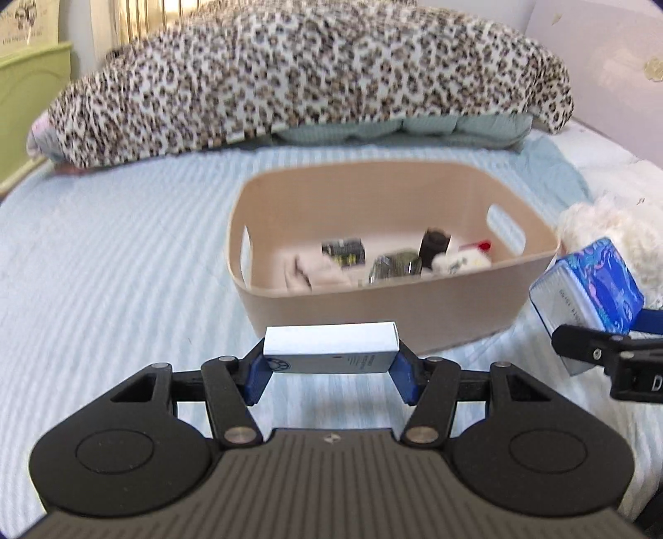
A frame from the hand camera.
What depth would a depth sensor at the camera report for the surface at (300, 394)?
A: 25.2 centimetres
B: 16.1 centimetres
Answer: A
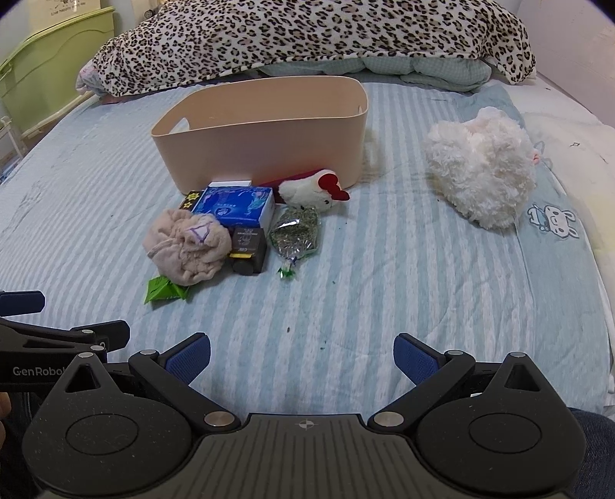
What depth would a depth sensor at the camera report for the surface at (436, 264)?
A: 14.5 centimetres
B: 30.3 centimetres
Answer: B
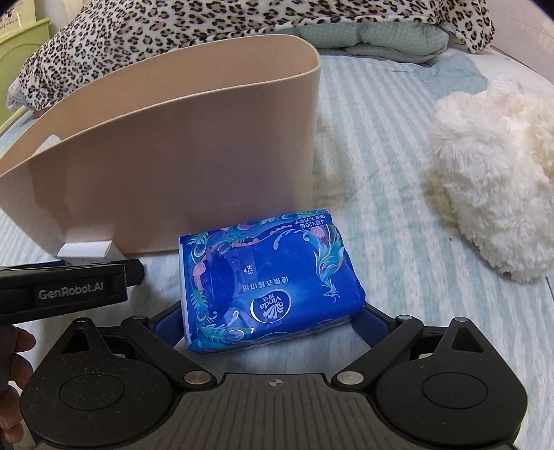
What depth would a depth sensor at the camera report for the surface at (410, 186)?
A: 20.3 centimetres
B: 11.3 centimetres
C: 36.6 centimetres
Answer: A
